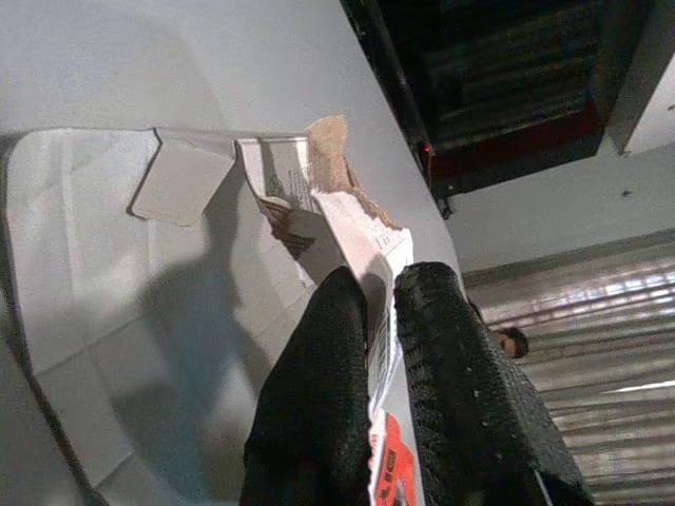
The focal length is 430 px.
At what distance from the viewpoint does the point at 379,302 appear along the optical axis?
0.098m

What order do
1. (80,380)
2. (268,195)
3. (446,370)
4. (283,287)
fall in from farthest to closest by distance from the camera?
(283,287) > (268,195) > (80,380) > (446,370)

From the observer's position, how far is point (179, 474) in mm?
99

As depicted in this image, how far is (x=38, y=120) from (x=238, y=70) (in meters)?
0.117

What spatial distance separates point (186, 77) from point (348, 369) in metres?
0.127

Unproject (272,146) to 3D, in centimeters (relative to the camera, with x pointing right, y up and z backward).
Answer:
(-1.7, 2.8, -11.4)

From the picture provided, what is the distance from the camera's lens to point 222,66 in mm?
176

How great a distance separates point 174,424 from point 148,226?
0.050m

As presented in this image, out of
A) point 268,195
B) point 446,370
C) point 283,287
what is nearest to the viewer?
point 446,370

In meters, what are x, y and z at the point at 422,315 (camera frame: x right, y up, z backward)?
(0.015, -0.011, -0.076)

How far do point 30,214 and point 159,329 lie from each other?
0.038m

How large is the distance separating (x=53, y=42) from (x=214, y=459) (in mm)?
109

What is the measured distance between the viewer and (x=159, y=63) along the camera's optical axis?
0.444 feet

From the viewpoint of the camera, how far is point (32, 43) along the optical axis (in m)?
0.095

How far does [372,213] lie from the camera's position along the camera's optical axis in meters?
0.112

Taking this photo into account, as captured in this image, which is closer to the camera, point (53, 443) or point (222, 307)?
point (53, 443)

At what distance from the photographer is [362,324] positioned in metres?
0.081

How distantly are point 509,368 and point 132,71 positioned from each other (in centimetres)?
12.4

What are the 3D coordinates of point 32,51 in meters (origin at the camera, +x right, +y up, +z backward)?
(-0.067, 0.044, -0.094)

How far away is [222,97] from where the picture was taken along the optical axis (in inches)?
6.65

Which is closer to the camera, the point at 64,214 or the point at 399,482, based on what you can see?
the point at 64,214

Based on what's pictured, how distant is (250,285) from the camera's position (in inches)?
5.91
